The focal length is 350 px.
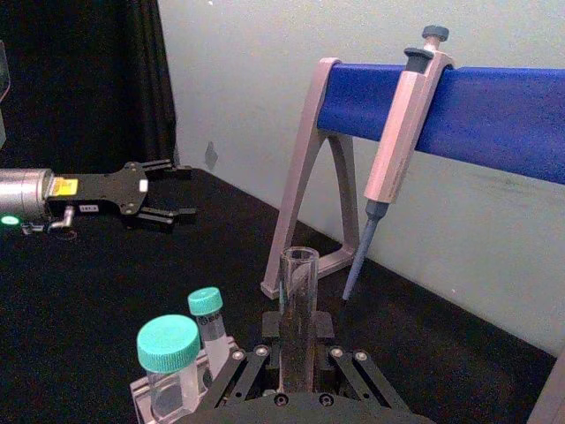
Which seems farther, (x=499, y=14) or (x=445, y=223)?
(x=445, y=223)

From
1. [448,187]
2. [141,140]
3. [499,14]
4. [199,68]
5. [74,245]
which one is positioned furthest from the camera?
[141,140]

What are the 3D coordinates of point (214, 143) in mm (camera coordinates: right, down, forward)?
(-158, -163, 826)

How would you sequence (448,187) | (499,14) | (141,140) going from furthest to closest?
(141,140) → (448,187) → (499,14)

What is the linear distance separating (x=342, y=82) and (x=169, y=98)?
0.72 meters

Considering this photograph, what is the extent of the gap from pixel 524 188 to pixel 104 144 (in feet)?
3.08

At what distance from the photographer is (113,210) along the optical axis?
14.70 inches

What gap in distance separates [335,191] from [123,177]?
1.015ft

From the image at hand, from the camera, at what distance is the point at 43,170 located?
1.179ft

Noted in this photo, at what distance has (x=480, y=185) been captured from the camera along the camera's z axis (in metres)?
0.37

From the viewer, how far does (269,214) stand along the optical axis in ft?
2.15

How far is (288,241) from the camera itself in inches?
16.11

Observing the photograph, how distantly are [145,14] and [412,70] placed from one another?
839 mm

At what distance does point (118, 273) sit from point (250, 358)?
400mm

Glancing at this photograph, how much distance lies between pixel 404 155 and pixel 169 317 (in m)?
0.21

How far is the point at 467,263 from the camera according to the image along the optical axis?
15.95 inches

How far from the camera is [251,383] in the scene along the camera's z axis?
0.12 meters

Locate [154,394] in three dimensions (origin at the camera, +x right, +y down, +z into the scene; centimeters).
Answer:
(-7.3, 10.6, 20.1)

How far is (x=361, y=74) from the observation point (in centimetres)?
32.7

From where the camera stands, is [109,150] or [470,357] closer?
[470,357]

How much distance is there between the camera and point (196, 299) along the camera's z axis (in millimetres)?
227

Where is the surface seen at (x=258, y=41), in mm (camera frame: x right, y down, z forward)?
(-39, -299, 605)

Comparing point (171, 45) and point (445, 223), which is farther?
point (171, 45)
